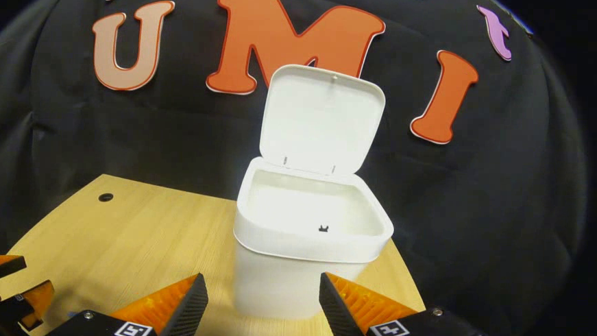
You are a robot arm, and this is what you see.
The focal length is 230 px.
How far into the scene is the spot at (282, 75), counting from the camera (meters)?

0.305

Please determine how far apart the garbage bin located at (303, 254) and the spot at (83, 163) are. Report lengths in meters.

0.820

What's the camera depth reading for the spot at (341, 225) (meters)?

0.388

